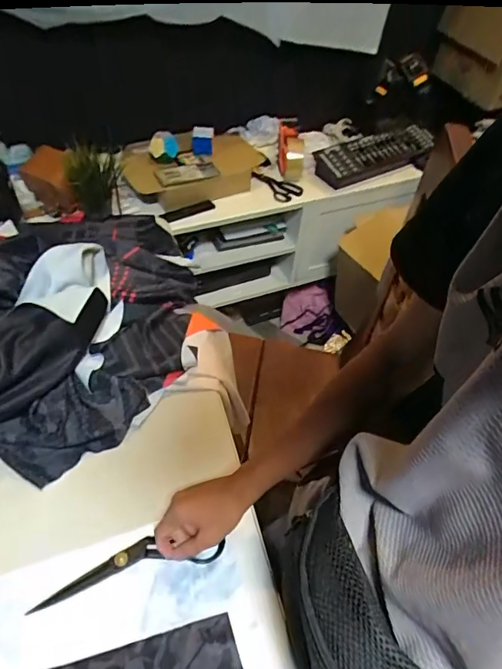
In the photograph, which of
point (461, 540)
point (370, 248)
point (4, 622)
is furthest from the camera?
point (370, 248)

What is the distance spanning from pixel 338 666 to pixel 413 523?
0.375ft

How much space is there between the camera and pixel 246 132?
1.410 m

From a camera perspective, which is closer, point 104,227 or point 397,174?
point 104,227

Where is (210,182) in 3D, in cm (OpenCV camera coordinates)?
(-11.0, -41.3, 125.0)

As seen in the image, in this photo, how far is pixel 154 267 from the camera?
0.845 m

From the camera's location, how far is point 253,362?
116.3 cm

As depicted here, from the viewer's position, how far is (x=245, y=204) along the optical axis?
1.314 meters

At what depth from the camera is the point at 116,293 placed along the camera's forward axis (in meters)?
0.796

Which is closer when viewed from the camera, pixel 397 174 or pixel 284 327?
pixel 397 174

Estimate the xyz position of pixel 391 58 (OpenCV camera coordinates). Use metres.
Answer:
(0.403, -0.791, 1.318)

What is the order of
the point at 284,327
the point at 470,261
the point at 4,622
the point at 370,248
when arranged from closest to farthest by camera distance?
the point at 470,261
the point at 4,622
the point at 370,248
the point at 284,327

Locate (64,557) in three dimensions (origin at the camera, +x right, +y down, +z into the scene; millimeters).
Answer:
(-238, 284, 585)

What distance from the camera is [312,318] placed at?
1807mm

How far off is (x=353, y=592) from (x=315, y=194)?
1187 mm

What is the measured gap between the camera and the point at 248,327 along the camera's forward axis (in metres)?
1.844

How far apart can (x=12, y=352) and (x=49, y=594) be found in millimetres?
312

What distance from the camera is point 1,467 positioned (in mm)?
658

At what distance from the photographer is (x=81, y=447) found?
0.683m

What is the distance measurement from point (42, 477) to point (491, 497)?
596mm

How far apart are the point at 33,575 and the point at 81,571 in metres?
0.057

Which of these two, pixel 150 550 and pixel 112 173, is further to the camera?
pixel 112 173

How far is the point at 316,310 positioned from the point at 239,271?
0.445 meters
